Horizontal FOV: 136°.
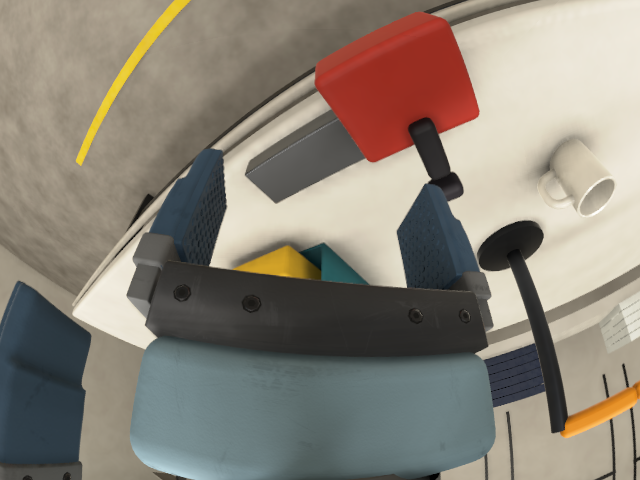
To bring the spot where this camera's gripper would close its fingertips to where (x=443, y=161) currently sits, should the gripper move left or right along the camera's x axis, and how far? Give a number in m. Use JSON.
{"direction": "right", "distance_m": 0.084}

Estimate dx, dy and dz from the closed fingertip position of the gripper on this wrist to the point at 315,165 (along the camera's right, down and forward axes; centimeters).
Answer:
(-0.5, -4.7, 11.4)

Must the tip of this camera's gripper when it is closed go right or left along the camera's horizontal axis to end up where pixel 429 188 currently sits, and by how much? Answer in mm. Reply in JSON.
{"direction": "right", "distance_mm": 51}

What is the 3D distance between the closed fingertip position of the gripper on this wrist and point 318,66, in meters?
0.095

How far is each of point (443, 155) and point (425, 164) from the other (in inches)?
0.57

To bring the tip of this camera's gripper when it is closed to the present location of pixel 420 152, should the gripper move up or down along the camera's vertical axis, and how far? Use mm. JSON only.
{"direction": "up", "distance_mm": 36}

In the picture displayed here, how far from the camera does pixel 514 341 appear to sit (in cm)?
119.3

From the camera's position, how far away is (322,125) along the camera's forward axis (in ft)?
0.695

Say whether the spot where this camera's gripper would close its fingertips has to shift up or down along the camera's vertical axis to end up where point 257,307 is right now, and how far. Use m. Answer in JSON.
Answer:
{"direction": "down", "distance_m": 0.038}

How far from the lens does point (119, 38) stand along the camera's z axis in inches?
24.98

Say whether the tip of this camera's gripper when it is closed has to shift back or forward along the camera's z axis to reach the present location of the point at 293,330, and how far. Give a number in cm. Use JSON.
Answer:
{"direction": "back", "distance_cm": 6.9}

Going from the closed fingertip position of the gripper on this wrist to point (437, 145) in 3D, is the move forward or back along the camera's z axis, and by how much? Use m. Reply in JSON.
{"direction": "forward", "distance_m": 0.028}

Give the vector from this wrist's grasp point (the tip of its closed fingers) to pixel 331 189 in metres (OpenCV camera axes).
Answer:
(0.012, -0.035, 0.172)

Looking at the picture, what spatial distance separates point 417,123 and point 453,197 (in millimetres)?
70

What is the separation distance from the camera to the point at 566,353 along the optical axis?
1.618 m

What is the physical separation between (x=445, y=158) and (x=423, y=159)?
16 millimetres

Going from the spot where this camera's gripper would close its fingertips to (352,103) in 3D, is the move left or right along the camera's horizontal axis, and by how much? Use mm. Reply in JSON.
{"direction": "right", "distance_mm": 19}

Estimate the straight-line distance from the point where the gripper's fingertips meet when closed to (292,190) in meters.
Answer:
0.145

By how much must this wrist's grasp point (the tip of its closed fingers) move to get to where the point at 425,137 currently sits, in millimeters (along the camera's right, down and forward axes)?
(66, -42, 23)

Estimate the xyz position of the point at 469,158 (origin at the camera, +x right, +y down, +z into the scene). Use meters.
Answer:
(0.165, -0.090, 0.257)
